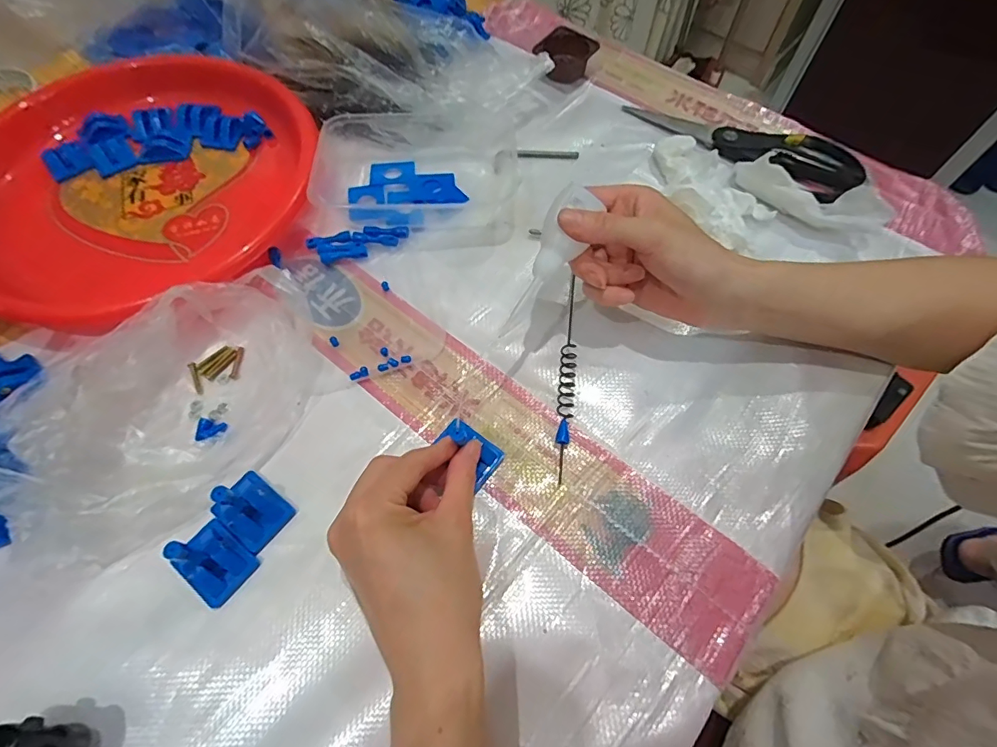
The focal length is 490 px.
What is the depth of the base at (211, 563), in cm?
28.4
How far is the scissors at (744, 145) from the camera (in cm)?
46.3
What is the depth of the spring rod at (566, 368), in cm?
36.0
